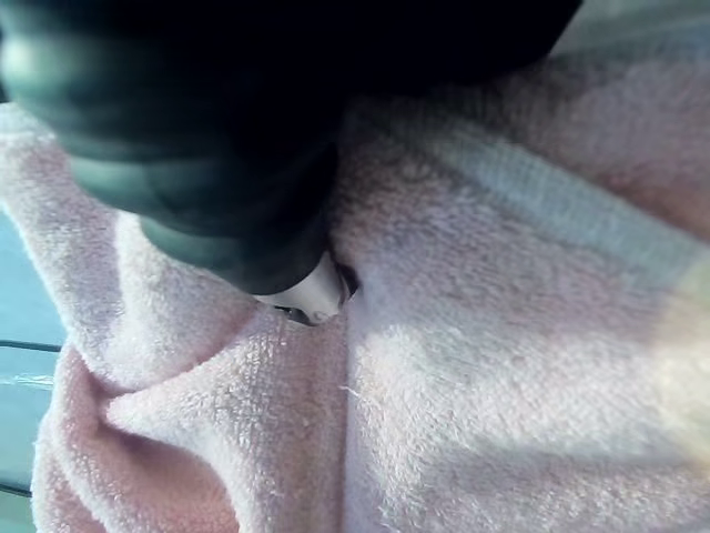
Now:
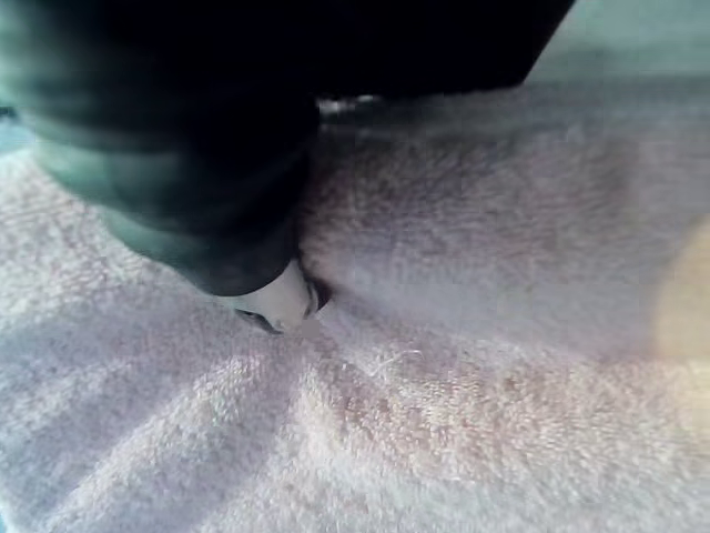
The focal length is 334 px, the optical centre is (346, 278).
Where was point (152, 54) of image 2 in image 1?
on the gripper
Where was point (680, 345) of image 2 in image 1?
out of view
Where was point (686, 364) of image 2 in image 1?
out of view
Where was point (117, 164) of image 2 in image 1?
on the gripper
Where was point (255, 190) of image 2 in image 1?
on the gripper
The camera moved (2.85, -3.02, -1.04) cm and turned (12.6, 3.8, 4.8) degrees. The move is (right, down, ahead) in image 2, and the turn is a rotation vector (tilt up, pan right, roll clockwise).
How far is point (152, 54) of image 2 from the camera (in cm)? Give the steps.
Match in image 1: it moves with the camera, so can't triangulate
Estimated depth ≈ 4.0 cm
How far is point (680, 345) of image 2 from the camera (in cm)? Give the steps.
Match in image 1: out of view, so can't triangulate
Estimated depth ≈ 11.0 cm
